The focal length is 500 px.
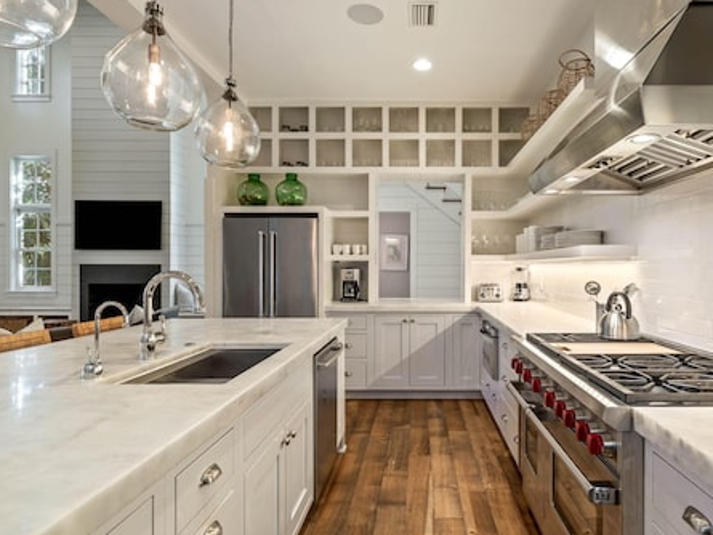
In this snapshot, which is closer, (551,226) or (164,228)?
(551,226)

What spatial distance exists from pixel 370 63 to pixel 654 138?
2.98 m

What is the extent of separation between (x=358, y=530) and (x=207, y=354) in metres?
1.07

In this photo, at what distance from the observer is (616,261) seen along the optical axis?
2804 mm

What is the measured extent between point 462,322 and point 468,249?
76cm

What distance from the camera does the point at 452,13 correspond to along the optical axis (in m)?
3.18

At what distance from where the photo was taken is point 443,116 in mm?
4974

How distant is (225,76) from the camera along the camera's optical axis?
4.53 meters

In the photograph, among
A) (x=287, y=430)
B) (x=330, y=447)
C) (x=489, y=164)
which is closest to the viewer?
(x=287, y=430)

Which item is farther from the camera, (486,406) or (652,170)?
(486,406)

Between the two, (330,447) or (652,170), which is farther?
(330,447)

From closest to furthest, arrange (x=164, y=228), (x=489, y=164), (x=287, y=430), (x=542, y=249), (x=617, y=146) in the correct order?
(x=617, y=146) → (x=287, y=430) → (x=542, y=249) → (x=489, y=164) → (x=164, y=228)

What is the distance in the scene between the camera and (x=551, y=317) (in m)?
3.47

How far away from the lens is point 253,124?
2.87 meters

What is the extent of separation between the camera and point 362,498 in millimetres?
2668

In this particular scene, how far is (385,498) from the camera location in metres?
2.65

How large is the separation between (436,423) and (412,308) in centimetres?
112

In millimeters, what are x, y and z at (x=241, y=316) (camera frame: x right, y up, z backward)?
(-1037, -454, -4812)

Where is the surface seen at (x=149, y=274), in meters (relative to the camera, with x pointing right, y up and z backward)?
(-2.99, -0.11, -7.86)

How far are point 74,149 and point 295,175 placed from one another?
189 inches

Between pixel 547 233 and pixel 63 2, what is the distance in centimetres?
342

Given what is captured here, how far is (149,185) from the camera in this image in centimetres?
788

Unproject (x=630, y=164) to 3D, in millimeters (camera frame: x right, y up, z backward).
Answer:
(1206, 455, -2085)
